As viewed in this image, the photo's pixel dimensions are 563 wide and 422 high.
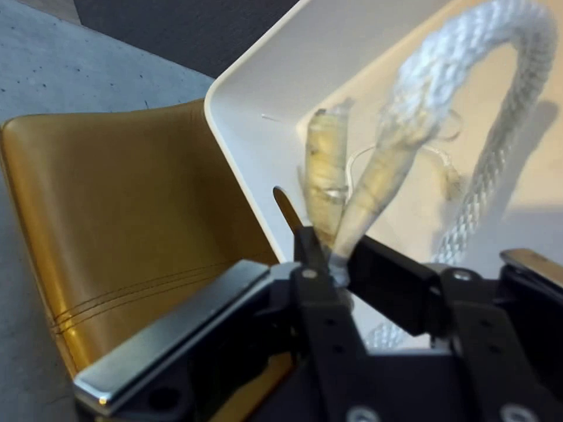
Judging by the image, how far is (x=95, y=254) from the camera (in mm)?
322

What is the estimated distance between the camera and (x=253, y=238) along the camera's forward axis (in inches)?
18.36

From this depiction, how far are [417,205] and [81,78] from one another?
49.1 centimetres

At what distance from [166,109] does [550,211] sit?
0.385m

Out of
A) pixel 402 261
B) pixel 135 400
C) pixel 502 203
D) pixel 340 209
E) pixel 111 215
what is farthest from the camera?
pixel 502 203

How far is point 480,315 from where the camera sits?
10.1 centimetres

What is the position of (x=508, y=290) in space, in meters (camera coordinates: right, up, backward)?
(0.062, -0.022, -0.121)

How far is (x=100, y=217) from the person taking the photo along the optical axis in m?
0.339

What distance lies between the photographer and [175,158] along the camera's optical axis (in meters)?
0.430

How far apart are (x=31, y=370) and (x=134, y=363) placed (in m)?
0.412

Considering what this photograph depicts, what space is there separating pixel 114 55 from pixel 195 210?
16.37 inches

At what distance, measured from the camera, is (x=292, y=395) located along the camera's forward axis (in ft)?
0.277

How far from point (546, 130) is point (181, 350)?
15.73 inches

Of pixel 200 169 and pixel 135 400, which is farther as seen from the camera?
pixel 200 169

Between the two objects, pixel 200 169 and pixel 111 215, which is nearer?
pixel 111 215

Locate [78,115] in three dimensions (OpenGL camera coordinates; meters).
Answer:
(-0.184, 0.086, -0.382)

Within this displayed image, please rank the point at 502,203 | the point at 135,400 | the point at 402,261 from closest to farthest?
the point at 135,400, the point at 402,261, the point at 502,203

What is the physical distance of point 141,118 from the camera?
1.393 feet

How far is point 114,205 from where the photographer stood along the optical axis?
1.156 feet

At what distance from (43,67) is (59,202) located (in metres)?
0.327

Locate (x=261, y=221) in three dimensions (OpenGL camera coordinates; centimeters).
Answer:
(-1.7, -0.8, -35.5)

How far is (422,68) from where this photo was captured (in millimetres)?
144
